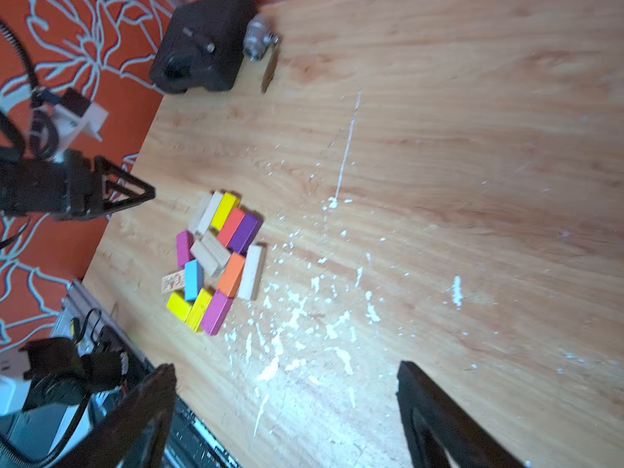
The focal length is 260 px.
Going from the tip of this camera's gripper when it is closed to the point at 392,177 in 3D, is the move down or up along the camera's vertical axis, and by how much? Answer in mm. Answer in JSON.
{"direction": "up", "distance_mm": 117}

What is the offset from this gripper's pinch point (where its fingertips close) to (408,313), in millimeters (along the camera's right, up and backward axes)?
(114, -33, -209)

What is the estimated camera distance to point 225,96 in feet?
1.748

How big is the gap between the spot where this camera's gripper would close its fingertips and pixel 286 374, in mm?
276

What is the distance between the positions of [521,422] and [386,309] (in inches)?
5.37

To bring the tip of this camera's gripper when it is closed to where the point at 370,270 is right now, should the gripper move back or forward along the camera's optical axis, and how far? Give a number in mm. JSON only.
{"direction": "forward", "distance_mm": 236}

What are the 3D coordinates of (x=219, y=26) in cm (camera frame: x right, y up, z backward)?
(-18.5, 38.4, -49.6)

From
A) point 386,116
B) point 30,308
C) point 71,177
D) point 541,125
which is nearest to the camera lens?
point 71,177

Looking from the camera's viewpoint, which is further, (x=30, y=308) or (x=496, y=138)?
(x=30, y=308)

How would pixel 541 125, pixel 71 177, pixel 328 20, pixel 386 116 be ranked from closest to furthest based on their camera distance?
pixel 71 177
pixel 541 125
pixel 386 116
pixel 328 20

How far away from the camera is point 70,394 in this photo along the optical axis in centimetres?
36.8

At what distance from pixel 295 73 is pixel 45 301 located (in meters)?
0.743

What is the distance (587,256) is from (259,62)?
549 mm

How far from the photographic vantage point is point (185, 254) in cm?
45.1

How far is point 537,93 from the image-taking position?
12.05 inches

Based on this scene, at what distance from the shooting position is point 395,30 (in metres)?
0.399

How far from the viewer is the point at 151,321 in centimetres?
46.8

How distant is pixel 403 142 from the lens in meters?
0.353

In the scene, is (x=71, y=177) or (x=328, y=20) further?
(x=328, y=20)

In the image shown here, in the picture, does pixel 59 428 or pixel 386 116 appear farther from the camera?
pixel 59 428

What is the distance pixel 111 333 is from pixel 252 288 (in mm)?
355

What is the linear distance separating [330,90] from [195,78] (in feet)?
0.993

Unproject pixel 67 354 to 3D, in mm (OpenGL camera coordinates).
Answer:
(-376, -173, -371)

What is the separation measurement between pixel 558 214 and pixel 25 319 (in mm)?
961

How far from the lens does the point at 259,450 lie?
1.094 ft

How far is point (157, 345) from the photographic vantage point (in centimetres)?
44.7

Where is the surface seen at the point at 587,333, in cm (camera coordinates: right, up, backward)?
(23.2, -7.9, -24.9)
